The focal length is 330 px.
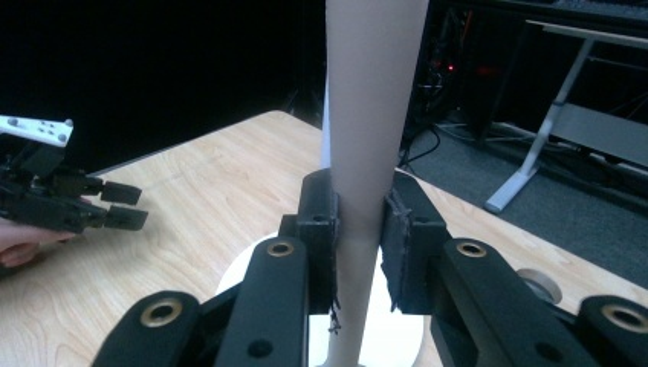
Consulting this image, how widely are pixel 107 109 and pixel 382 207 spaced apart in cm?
152.2

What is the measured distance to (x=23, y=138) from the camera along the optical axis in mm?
303

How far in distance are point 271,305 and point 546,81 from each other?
2240 mm

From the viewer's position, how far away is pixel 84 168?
133.9cm

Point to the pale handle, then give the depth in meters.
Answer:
[372, 115], 0.071 meters

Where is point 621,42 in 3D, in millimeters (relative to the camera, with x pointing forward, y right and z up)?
(838, 755, 358)

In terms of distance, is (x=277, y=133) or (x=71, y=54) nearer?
(x=277, y=133)

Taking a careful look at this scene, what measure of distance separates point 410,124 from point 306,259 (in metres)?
1.887

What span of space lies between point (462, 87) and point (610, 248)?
46.08 inches

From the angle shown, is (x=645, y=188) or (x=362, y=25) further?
(x=645, y=188)

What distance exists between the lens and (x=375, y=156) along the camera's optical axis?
0.255ft

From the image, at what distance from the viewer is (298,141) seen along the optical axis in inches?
24.19

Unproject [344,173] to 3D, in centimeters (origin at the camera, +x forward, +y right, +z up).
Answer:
(8.2, 0.5, 0.2)

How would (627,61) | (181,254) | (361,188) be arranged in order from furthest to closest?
(627,61)
(181,254)
(361,188)

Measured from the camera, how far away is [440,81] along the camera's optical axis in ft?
6.174

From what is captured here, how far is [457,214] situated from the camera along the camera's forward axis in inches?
18.36

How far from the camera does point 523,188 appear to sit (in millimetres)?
1567

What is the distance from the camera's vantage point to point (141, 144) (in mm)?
1464
